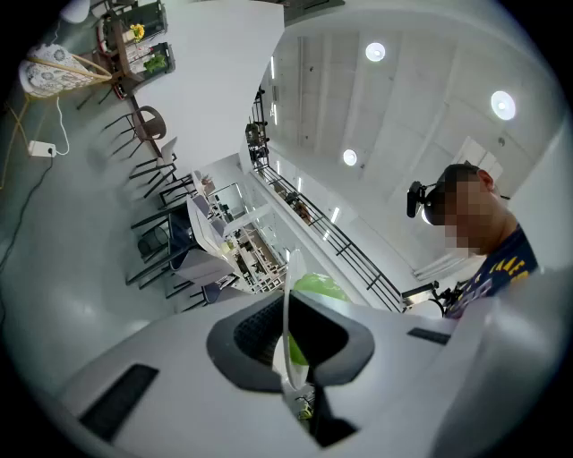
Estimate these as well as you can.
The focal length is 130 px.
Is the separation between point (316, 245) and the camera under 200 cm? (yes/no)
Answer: No
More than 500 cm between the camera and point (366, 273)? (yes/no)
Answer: No
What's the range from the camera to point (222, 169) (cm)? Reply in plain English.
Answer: Seen from the camera, point (222, 169) lies at a depth of 524.2 cm.
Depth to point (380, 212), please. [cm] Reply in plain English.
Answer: Point (380, 212) appears at a camera distance of 418.6 cm.
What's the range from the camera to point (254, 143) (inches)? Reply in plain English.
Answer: The distance between the lens and point (254, 143) is 197.5 in.
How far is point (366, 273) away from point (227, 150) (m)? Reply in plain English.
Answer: Measured point to point, point (366, 273) and point (227, 150) are 5.020 m apart.
